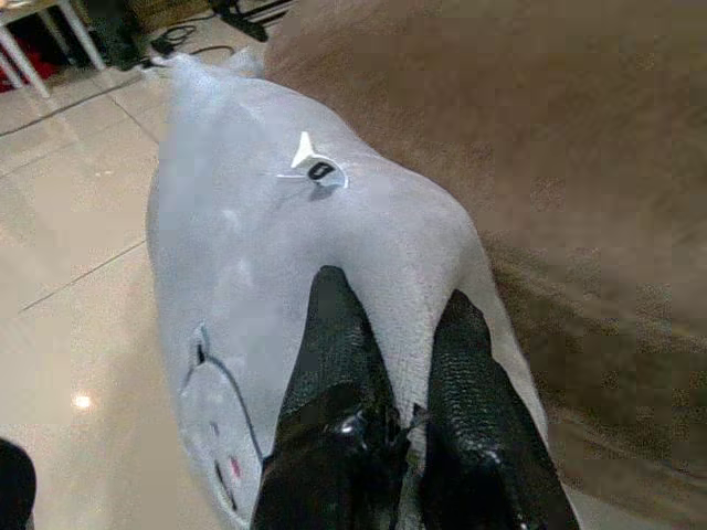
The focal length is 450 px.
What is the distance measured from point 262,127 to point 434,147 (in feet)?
0.401

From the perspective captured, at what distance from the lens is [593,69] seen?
0.806 feet

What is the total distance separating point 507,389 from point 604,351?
0.613 feet

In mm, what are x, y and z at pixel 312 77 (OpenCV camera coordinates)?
(-34, -143, 346)

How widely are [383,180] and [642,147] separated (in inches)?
6.68

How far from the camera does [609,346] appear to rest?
213 mm

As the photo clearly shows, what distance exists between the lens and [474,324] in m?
0.070

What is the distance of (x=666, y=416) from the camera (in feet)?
0.753

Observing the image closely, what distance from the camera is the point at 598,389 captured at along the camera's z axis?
243mm

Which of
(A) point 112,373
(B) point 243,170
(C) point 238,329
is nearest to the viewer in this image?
(C) point 238,329

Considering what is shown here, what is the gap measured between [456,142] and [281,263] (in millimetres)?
168

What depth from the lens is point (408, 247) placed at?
0.248 feet

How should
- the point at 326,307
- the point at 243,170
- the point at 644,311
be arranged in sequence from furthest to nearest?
the point at 644,311, the point at 243,170, the point at 326,307

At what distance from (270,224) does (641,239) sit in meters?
0.163

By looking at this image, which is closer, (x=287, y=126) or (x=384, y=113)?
(x=287, y=126)

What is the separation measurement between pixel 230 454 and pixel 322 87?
275 millimetres

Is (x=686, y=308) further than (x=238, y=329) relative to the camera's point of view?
Yes

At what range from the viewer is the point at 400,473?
0.060 metres

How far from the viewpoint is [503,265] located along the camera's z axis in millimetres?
226

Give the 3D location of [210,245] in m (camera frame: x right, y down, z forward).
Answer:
(-0.055, -0.006, 0.170)

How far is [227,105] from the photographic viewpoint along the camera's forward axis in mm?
204

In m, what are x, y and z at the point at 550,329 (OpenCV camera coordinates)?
(0.100, 0.034, 0.228)
